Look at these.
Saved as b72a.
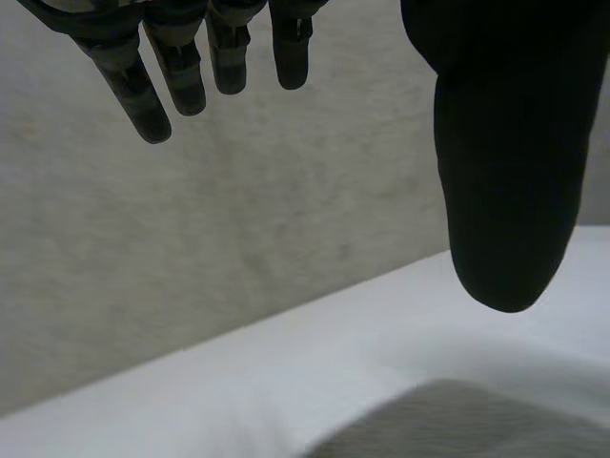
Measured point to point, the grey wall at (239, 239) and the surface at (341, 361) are 31 cm apart.
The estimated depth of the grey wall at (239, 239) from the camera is 67 cm.
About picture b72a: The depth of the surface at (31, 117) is 56 cm.
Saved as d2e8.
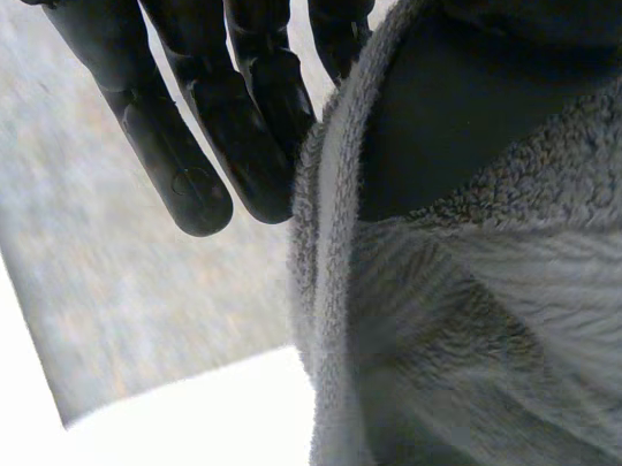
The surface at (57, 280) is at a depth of 66 cm.
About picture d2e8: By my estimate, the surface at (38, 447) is 58 cm from the camera.
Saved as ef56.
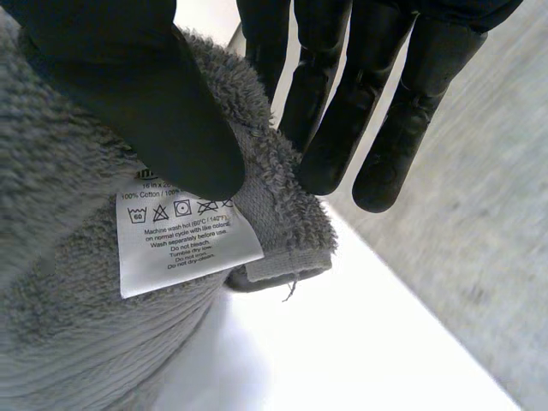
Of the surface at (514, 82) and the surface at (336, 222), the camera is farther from the surface at (336, 222).
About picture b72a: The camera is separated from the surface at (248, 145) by 67 cm.
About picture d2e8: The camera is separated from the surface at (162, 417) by 58 cm.
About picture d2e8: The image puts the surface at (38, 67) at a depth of 64 cm.
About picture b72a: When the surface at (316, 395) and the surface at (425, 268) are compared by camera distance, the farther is the surface at (425, 268).
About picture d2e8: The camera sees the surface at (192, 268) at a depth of 68 cm.
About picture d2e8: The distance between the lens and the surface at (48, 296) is 66 cm.
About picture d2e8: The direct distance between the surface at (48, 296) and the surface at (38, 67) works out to 33 cm.
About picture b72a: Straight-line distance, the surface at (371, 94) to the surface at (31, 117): 59 cm.
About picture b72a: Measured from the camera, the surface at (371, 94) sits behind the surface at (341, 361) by 30 cm.
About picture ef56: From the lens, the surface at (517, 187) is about 47 cm away.
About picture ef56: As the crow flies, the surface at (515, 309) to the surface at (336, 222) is 29 cm.
